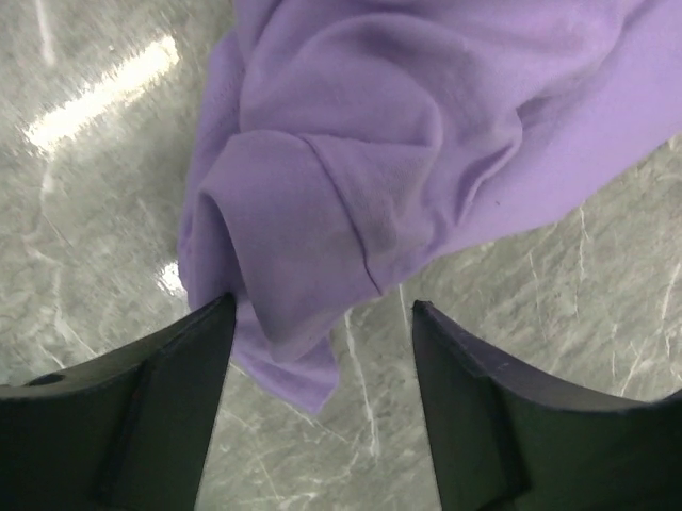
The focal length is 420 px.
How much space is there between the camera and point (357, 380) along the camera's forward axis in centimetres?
22.3

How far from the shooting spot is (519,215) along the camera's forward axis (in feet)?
0.570

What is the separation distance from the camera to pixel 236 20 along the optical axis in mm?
140

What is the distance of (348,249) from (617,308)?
0.679ft

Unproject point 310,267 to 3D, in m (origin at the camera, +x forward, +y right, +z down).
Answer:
(0.127, -0.009, 0.003)

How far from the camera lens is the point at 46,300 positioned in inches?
6.50

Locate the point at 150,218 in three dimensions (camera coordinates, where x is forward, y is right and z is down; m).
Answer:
(0.162, -0.074, -0.015)

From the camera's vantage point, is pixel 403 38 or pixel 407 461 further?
pixel 407 461

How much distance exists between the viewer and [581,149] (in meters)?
0.166

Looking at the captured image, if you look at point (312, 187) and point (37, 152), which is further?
point (37, 152)

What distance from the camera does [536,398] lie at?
68mm

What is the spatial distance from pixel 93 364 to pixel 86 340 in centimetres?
10.9

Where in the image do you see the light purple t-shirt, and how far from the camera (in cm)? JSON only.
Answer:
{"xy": [405, 138], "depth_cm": 12.1}

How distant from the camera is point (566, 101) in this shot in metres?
0.154

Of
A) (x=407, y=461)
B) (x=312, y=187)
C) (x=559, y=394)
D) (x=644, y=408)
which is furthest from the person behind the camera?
(x=407, y=461)

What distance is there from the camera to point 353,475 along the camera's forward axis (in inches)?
9.99

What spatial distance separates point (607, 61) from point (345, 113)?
0.352ft

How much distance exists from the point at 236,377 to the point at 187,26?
5.92 inches
